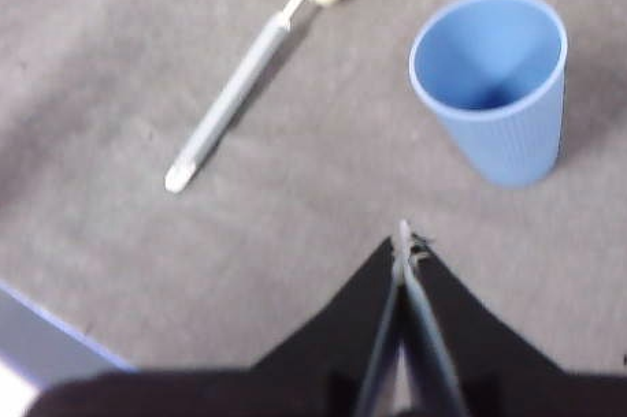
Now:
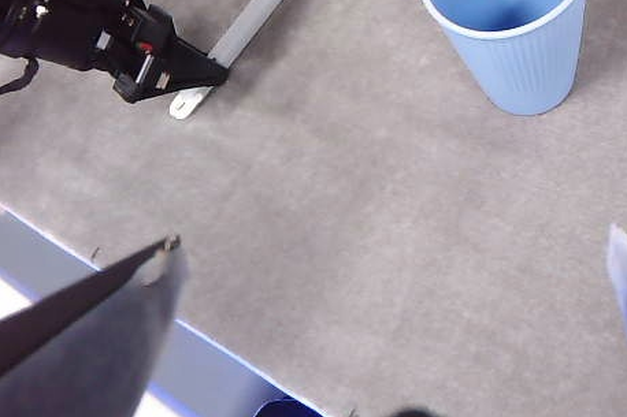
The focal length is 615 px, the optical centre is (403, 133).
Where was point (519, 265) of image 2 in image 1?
hidden
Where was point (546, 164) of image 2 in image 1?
[535, 235]
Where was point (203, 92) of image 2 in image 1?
[195, 166]
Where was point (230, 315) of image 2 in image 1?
hidden
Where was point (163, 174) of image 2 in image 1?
[159, 249]
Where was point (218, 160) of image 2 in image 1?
[214, 234]
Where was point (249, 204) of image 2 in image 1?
[244, 278]
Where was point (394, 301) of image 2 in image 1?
hidden
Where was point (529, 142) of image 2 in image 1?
[517, 214]
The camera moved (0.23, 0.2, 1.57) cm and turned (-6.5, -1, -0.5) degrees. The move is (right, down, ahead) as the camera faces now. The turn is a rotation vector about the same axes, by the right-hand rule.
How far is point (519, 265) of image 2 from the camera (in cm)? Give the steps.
Same point in image 1: hidden, so can't triangulate
Estimated depth: about 33.8 cm
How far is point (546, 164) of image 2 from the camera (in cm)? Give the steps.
Same point in image 1: (535, 235)
Lens distortion: small
Corrected for the turn = (535, 235) rotated by (6.5, 1, 0.5) degrees = (544, 166)
Disparity in x = 544 - 546 = -2 px, too small to triangulate
Estimated depth: about 35.8 cm
